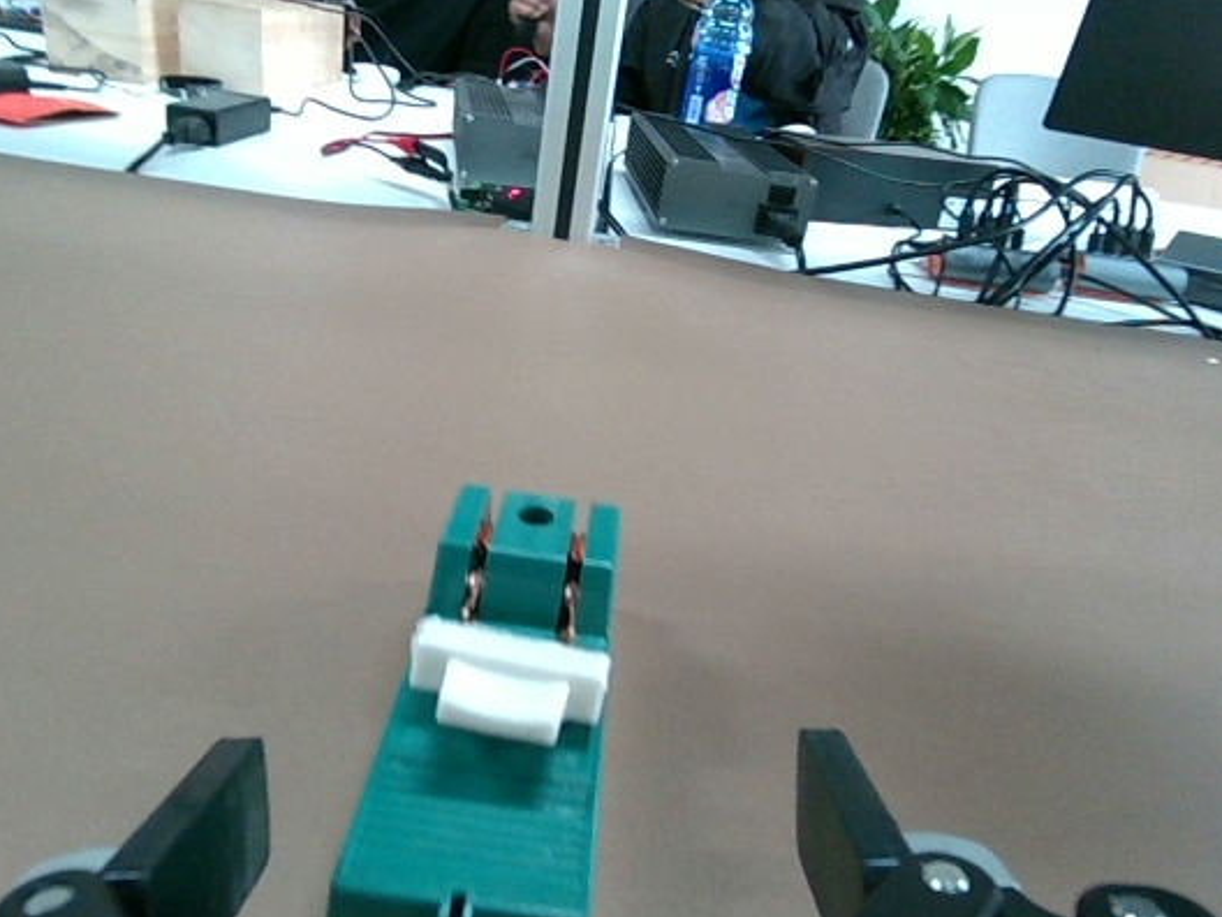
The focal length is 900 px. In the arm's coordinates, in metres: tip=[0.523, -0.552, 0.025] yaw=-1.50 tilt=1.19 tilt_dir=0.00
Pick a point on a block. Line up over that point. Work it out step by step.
Block: at (496, 776)
Going straight down, the gripper lands at: (534, 765)
Error right in the image ≈ -0.007 m
Error up in the image ≈ -0.002 m
Image right, in the arm's axes = (cos(yaw), sin(yaw)) = (cos(-1.50), sin(-1.50)) = (0.071, -0.997)
Image up, in the arm's axes = (-sin(yaw), cos(yaw)) = (0.997, 0.071)
Move = error right * image right + error up * image up = -0.007 * (0.071, -0.997) + (-0.002) * (0.997, 0.071) = (-0.002, 0.007) m
New position = tip + move = (0.523, -0.552) + (-0.002, 0.007) = (0.521, -0.545) m
Distance to move = sqrt((-0.002)^2 + 0.007^2) = 0.007 m
Lined up already (within 0.02 m)? 0.007 < 0.02, so yes
